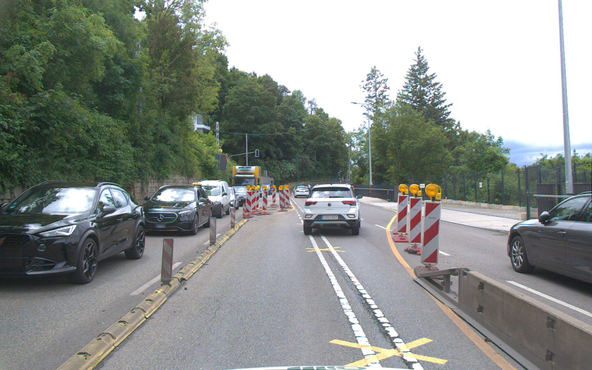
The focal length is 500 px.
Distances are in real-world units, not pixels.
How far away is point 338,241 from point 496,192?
19.3 metres

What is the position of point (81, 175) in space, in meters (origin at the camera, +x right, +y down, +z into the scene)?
(-7.61, -0.22, 17.28)

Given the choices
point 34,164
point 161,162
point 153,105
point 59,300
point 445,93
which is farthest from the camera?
point 445,93

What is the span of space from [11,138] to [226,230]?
25.3 ft

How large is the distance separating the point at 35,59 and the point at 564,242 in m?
13.9

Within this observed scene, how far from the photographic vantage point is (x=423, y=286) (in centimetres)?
778

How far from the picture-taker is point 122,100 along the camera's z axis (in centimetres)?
2092

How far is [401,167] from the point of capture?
46.4m

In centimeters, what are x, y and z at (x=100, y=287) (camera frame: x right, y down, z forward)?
(-301, 152, 749)

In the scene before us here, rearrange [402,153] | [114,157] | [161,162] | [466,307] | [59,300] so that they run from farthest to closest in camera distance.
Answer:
1. [402,153]
2. [161,162]
3. [114,157]
4. [59,300]
5. [466,307]

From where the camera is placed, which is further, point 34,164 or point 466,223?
point 466,223

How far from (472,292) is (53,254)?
5.83 meters

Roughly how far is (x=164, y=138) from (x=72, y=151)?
13745 millimetres

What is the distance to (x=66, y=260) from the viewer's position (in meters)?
7.29

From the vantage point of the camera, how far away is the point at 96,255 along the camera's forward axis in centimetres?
789

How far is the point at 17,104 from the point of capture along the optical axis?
11.5 meters

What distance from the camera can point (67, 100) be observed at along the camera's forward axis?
13.5m

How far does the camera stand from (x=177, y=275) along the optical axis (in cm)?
848

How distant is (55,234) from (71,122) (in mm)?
7890

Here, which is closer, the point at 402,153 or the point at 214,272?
the point at 214,272

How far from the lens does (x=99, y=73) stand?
17221mm

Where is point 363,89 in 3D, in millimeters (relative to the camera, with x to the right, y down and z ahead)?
(8736, -12259, 69442)

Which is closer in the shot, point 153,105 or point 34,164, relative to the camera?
point 34,164
